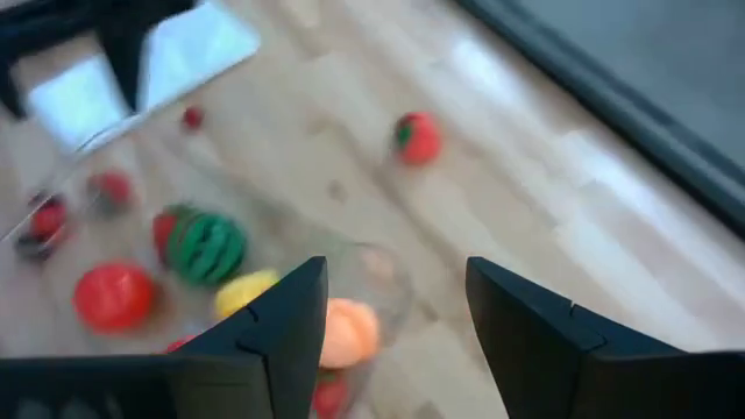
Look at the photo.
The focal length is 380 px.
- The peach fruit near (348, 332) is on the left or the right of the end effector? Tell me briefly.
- Left for the peach fruit near (348, 332).
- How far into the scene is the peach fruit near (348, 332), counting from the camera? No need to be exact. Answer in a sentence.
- The depth is 27 cm.
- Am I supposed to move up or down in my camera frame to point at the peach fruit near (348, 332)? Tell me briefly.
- Down, as the camera sees it.
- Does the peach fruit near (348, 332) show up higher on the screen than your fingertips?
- No.
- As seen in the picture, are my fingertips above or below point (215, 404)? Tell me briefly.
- In the picture, the fingertips are above point (215, 404).
